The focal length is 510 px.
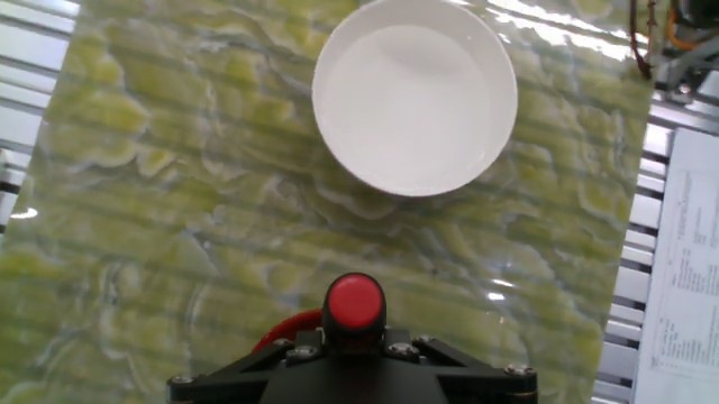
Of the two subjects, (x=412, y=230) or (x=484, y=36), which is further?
(x=412, y=230)

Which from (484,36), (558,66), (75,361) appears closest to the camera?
(484,36)

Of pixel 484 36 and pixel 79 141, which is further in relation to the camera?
pixel 79 141

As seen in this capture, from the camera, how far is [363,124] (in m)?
0.499

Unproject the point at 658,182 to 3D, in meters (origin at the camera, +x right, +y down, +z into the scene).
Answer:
(0.315, -0.016, 0.542)

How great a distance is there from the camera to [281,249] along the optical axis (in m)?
0.517

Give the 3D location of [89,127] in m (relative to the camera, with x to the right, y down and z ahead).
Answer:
(-0.274, -0.070, 0.512)

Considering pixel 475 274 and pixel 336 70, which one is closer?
pixel 336 70

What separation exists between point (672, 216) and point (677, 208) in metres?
0.011

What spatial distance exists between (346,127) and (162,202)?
201mm

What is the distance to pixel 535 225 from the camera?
0.532 meters

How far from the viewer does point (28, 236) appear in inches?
19.83

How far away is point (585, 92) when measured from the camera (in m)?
0.542

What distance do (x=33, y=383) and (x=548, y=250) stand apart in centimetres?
53.4

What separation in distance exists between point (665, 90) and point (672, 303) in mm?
227

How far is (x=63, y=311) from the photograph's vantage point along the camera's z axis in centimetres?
50.2

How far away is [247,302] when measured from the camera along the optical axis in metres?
0.512

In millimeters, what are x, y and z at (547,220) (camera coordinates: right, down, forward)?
(194, 24, 533)

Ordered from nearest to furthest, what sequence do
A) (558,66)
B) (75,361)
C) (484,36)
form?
(484,36) → (75,361) → (558,66)

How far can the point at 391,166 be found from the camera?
495 mm

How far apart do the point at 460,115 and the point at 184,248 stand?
0.306 meters

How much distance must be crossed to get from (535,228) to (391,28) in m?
0.251

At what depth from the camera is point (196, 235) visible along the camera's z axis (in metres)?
0.512
